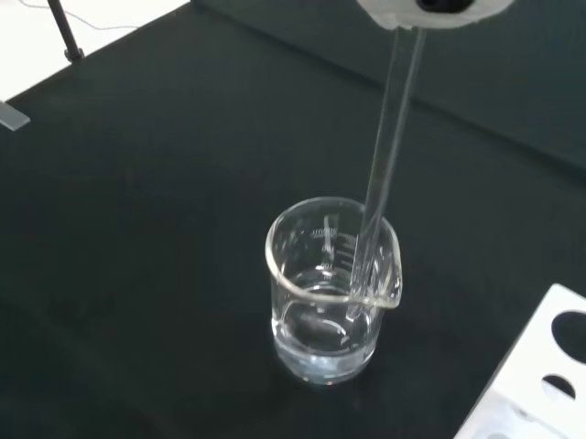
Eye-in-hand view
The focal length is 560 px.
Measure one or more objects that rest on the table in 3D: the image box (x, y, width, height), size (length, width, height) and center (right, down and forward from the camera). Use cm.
- glass beaker: [266, 198, 136, 187], [6.4, 6.4, 9.6], [1.9, 4.6, 31.5] cm

